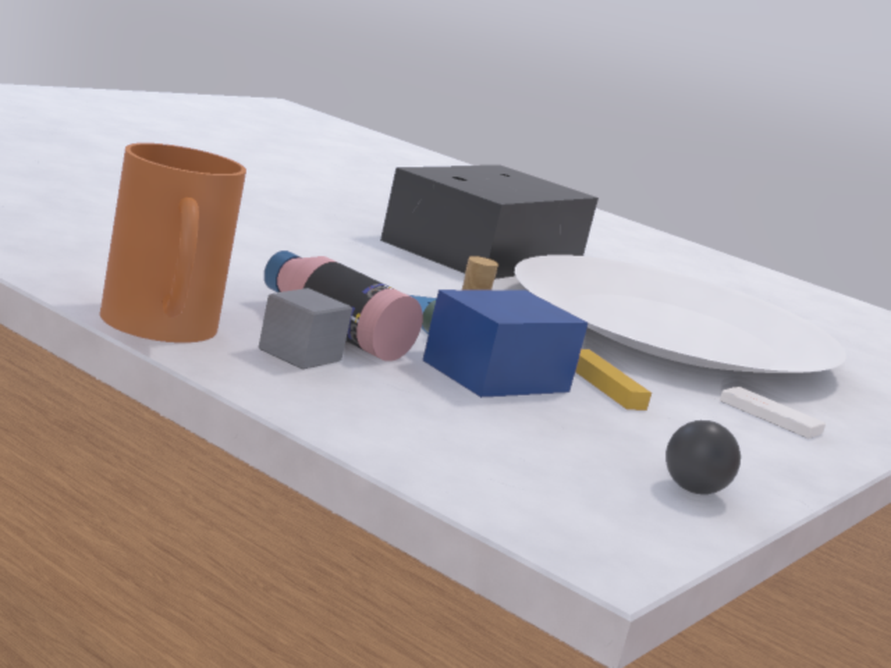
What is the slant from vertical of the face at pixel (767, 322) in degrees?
69
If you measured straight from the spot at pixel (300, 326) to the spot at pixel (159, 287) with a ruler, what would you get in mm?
88
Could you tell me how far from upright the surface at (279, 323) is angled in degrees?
0
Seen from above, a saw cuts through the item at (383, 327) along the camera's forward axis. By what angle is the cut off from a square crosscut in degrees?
42
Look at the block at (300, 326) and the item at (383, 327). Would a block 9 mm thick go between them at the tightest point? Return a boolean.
True
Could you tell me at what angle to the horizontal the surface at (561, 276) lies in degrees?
21
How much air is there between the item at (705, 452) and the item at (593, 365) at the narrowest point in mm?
103
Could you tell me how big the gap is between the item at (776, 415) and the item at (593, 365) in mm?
80
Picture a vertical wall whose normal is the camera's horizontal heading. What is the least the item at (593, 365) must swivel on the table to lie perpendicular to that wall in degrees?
30
